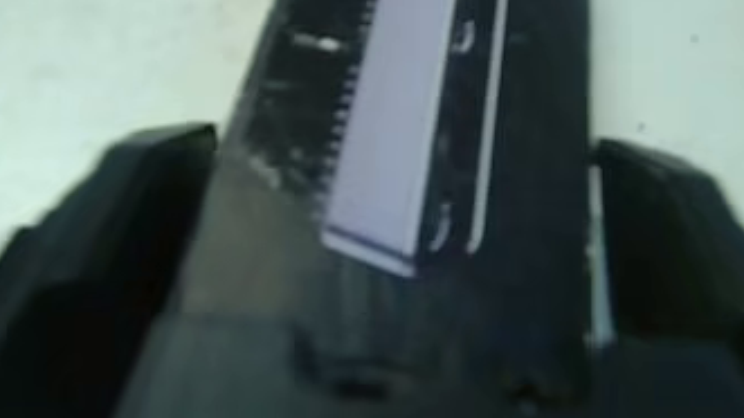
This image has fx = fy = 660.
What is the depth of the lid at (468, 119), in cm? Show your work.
Actual span ≈ 5.4 cm
Edges: (256, 61), (588, 152)
Apparent span = √((588 - 256)² + (152 - 61)²) = 344 px
Depth = focal length · actual span / apparent span = 660 · 5.4 / 344 = 10.4 cm
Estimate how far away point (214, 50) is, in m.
0.134
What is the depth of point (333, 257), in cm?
8.7
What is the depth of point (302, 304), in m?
0.082
